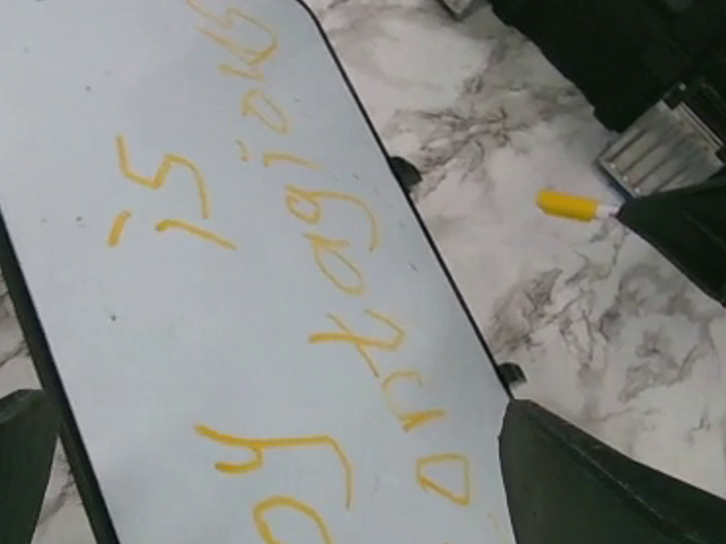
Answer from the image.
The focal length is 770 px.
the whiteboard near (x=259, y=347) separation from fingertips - 178 mm
